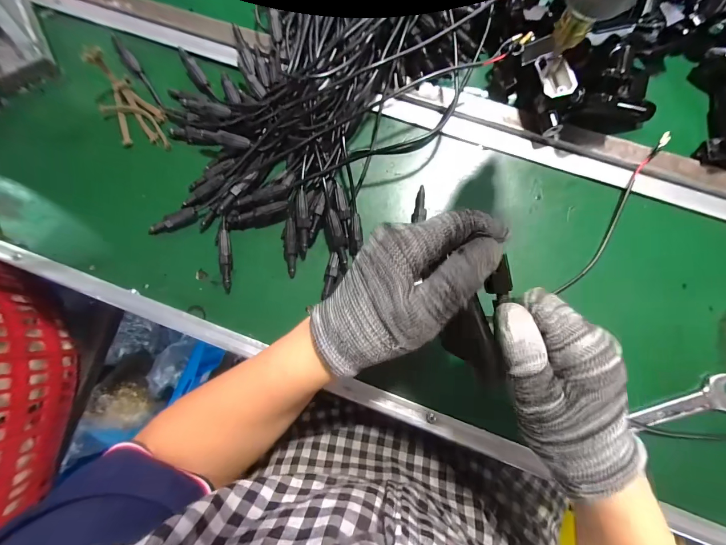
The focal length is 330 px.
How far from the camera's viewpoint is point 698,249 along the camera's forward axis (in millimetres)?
288

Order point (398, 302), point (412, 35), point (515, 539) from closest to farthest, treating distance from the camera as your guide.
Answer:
point (398, 302), point (412, 35), point (515, 539)

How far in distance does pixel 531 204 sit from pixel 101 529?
0.394m

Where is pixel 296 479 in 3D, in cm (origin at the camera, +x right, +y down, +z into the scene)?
(-4.8, 14.9, 23.7)

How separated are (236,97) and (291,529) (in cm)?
35.2

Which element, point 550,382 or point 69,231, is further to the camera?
point 69,231

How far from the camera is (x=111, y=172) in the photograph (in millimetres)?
438

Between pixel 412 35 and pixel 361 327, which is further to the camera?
pixel 412 35

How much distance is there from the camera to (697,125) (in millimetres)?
302

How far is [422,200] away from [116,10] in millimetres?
385

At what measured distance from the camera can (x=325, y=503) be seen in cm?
20.3

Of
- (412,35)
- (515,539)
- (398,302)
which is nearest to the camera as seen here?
(398,302)

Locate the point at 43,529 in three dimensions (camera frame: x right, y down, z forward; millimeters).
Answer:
(-176, 141, 181)

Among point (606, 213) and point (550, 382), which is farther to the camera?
point (606, 213)

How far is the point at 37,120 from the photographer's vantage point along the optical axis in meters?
0.366

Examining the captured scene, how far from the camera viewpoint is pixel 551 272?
0.301 meters

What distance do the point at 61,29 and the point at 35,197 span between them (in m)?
0.195

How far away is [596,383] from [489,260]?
83 mm

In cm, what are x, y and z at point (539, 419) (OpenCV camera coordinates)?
(9.5, 7.9, 17.7)

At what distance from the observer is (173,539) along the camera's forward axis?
0.165m

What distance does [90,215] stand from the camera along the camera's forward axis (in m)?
0.386

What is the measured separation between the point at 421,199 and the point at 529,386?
187 millimetres

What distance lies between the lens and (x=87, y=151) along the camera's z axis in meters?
0.407
